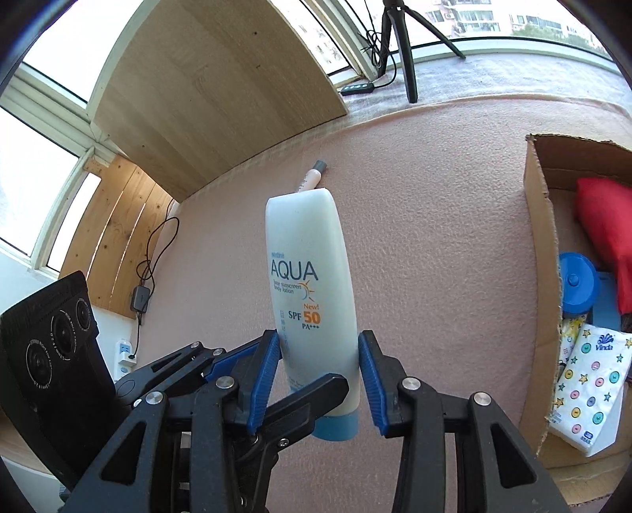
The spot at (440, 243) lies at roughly 8 inches from the camera.
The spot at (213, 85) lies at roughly 12 inches from the camera.
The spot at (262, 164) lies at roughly 17 inches from the camera.
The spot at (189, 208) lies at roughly 22 inches from the camera.
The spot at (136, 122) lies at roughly 15 inches from the camera.
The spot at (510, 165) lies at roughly 7 inches from the camera.
